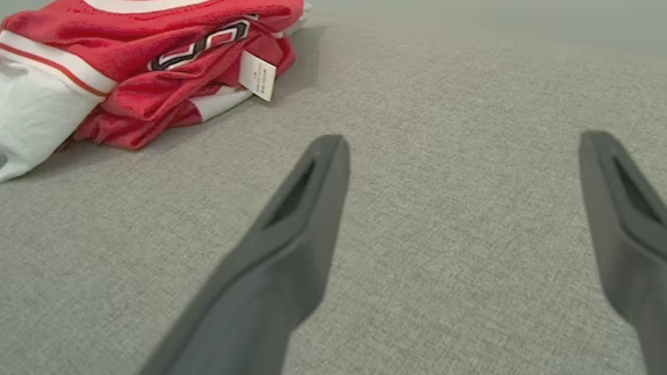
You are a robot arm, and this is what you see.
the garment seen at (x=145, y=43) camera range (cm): 38
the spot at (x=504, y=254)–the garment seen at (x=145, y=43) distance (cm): 27
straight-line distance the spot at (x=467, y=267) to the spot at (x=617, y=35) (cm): 55
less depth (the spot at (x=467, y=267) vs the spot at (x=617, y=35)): spot at (x=467, y=267)
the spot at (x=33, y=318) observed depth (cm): 31
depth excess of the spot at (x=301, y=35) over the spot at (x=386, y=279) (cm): 26
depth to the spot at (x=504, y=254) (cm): 25
